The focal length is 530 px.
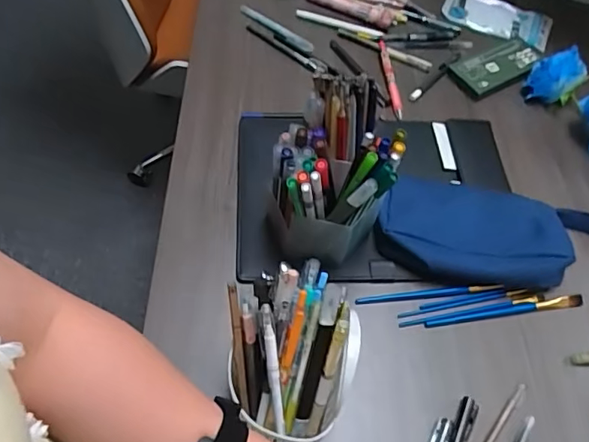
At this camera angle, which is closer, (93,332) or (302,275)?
(93,332)

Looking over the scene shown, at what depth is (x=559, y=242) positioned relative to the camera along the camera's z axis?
0.55 meters

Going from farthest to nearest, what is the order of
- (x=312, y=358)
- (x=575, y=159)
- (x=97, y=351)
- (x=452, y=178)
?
(x=575, y=159)
(x=452, y=178)
(x=312, y=358)
(x=97, y=351)

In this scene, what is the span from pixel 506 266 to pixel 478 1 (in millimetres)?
527

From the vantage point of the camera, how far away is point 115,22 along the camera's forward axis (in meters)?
0.96

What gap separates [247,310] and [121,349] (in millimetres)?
107

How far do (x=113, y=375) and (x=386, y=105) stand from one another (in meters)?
0.52

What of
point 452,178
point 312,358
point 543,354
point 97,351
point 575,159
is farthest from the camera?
point 575,159

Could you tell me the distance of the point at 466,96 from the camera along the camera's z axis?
0.74 meters

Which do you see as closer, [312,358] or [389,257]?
[312,358]

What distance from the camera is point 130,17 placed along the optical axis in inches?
35.81

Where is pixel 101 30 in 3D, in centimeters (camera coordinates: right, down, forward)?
(-37.3, -37.0, 101.9)

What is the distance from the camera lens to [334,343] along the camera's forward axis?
0.41 m

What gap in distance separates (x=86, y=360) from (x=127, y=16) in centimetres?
76.1

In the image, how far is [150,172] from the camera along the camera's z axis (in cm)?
142.7

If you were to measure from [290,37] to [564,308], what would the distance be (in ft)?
1.67

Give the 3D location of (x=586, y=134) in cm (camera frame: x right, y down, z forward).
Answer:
(38.9, -11.5, 69.5)

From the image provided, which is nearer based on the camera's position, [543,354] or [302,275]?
[302,275]

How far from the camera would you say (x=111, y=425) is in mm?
324

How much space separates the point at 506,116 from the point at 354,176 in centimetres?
40.3

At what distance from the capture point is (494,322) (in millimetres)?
551

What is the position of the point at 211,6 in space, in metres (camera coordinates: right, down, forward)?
(-0.146, -0.382, 0.931)

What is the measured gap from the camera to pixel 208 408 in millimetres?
353
